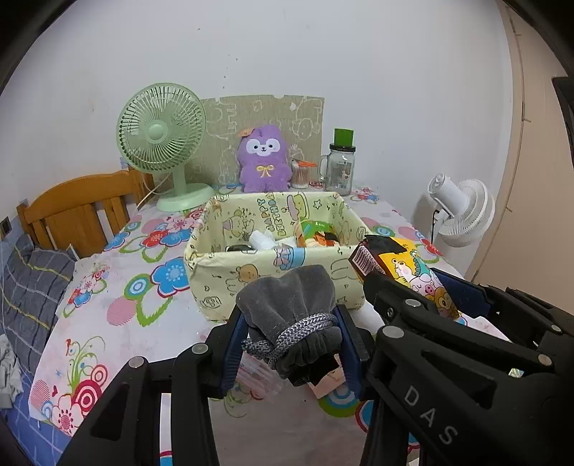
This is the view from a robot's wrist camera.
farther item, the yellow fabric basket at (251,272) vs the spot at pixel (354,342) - The yellow fabric basket at (251,272).
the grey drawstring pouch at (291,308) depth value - 0.10 meters.
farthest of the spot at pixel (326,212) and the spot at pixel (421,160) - The spot at pixel (421,160).
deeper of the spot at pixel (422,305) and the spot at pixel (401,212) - The spot at pixel (401,212).
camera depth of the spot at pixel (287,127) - 0.60 meters.
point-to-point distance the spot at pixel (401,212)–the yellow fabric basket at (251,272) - 0.81 meters.
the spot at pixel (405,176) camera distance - 0.73 meters.
